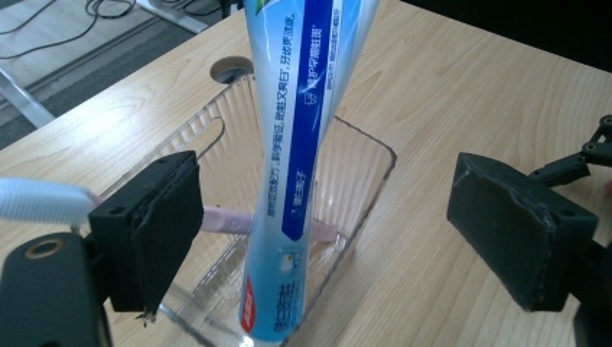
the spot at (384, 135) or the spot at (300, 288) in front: the spot at (300, 288)
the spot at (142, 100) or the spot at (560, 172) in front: the spot at (560, 172)
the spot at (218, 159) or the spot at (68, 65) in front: the spot at (218, 159)
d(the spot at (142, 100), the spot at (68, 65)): 53.7in
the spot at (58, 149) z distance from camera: 11.2in
